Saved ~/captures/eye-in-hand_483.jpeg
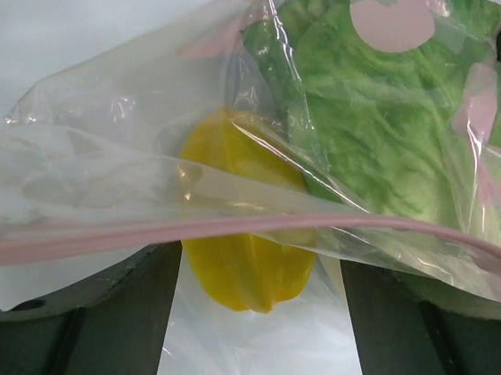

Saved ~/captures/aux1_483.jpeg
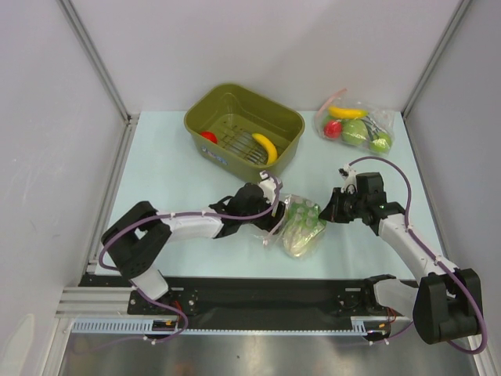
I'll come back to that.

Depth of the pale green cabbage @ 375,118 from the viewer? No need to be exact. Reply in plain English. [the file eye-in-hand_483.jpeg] Estimated at 6 in.
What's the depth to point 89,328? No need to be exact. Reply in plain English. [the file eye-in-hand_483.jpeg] Looks like 3 in.
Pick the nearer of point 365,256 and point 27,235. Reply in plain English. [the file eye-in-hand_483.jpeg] point 365,256
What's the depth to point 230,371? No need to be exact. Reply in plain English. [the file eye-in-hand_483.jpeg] Around 7 in.
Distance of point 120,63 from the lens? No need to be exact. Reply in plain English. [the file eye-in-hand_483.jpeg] 7 in or so.
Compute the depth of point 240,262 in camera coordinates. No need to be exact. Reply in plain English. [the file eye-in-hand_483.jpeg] The camera is 6 in from point 240,262.
